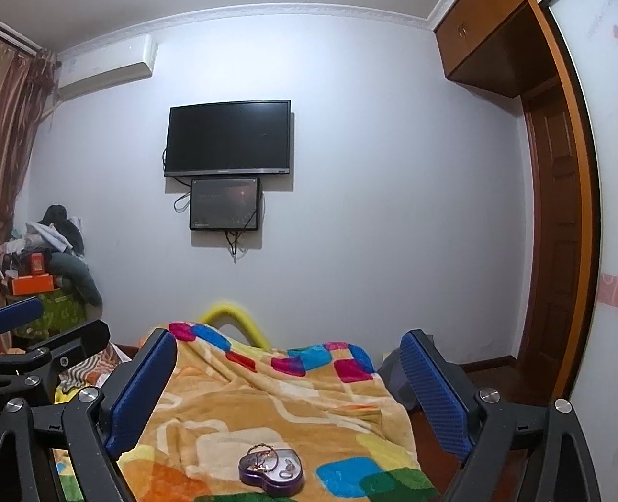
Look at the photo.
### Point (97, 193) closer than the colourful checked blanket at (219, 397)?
No.

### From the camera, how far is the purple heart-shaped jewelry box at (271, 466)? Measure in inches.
15 inches.

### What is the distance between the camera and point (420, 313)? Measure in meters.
1.72 meters.

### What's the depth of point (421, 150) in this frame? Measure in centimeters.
166 centimeters.

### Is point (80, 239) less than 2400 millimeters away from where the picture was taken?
Yes.

